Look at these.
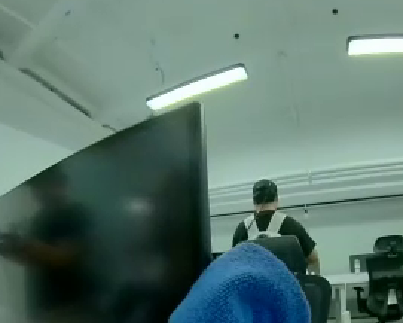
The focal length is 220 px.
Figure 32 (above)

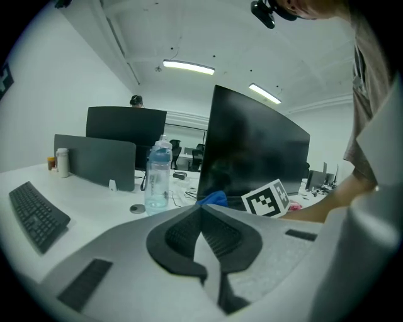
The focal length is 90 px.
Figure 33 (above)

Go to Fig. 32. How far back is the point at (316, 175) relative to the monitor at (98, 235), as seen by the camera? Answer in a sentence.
The point at (316, 175) is farther by 257 cm.
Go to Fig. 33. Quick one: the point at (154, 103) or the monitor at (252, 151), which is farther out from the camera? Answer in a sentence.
My answer is the point at (154, 103).
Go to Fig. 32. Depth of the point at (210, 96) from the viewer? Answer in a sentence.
The point at (210, 96) sits about 342 cm away.
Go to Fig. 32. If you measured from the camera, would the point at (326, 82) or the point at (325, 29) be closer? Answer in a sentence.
The nearer one is the point at (325, 29).
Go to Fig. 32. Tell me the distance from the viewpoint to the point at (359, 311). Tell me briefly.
Somewhere near 203 cm.
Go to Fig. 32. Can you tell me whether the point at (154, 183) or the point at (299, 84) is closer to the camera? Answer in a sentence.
It's the point at (154, 183).
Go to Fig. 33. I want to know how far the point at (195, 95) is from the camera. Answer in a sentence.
I'd say 314 cm.
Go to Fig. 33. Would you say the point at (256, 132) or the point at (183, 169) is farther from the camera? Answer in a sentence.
The point at (183, 169), it's more distant.
